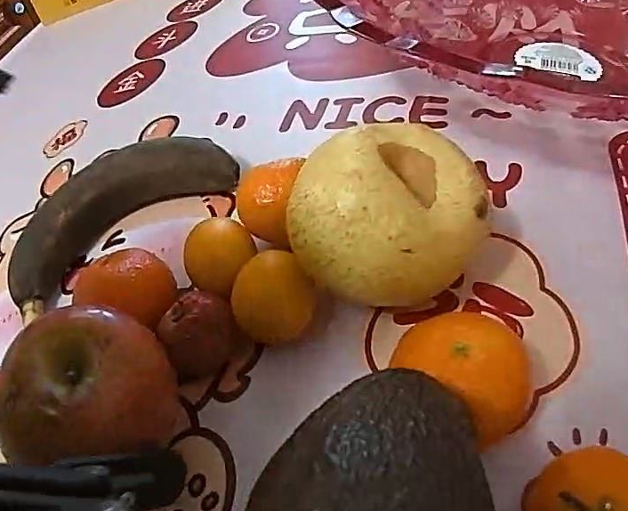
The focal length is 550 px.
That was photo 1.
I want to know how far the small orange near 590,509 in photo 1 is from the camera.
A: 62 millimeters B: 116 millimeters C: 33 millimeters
B
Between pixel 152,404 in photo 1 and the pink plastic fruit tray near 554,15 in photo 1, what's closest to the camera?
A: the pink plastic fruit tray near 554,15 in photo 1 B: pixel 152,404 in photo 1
B
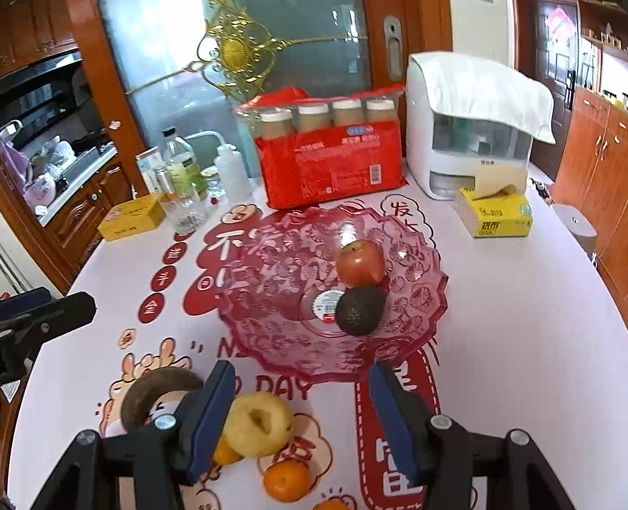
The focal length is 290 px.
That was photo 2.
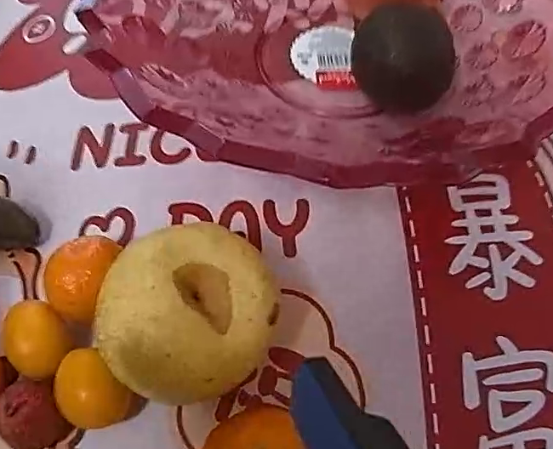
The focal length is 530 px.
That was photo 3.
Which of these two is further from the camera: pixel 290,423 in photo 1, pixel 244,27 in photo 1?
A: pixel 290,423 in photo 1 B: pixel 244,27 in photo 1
B
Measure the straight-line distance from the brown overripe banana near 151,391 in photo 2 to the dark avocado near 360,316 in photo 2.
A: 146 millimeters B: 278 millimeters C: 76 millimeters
B
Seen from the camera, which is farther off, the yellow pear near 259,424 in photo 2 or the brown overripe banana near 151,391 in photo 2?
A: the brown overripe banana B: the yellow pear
A
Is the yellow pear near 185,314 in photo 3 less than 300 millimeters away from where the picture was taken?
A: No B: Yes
B
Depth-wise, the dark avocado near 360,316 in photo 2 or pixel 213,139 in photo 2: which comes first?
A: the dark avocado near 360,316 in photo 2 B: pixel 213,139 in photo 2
A
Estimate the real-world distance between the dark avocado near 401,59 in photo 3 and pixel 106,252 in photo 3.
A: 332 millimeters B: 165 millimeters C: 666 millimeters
B
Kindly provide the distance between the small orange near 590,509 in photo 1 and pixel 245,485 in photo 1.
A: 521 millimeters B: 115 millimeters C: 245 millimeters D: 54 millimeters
B
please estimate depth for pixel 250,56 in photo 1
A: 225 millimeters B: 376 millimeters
B
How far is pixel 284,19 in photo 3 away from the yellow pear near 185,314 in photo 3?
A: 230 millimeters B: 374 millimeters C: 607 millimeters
A
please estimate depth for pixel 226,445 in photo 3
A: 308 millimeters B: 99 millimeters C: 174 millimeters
C
